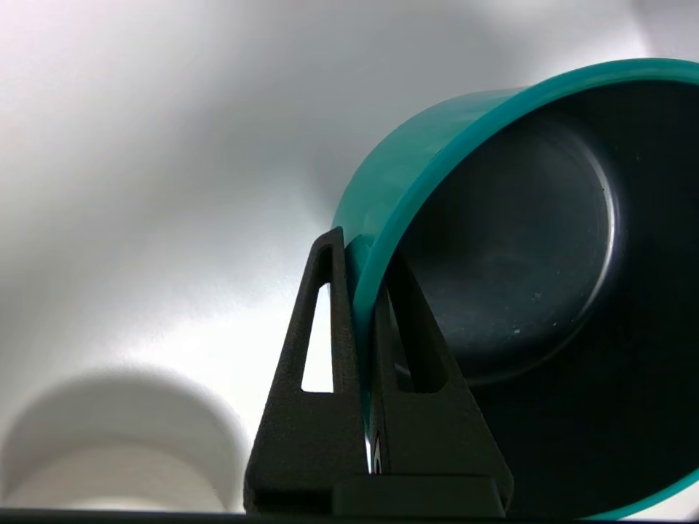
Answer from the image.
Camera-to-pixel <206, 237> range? 23 centimetres
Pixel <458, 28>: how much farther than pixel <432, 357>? 19 centimetres
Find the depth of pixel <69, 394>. 21 centimetres
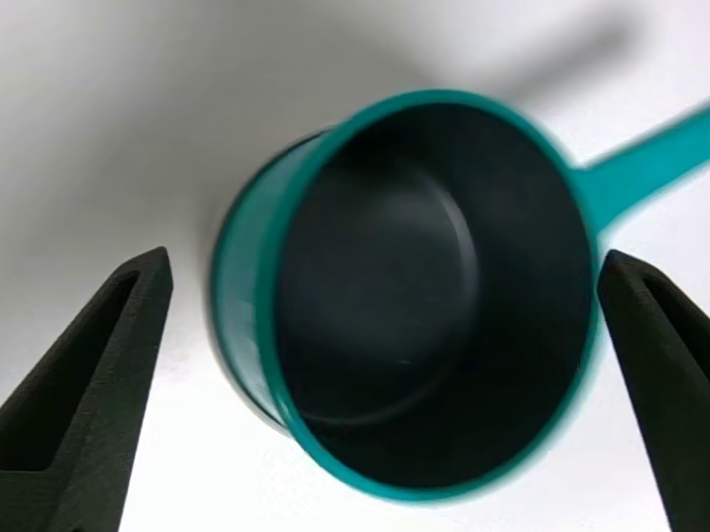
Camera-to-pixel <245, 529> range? 28 centimetres
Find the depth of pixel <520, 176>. 22 centimetres
